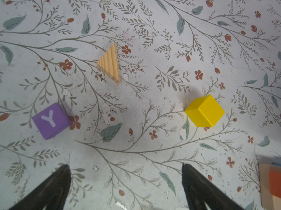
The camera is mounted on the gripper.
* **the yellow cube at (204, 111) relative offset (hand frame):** Right: 4.1 inches, up: 0.4 inches and forward: 2.9 inches.
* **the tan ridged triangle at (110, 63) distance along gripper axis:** 4.2 inches.
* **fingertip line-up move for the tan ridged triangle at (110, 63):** Left: 0.9 inches and up: 2.4 inches.
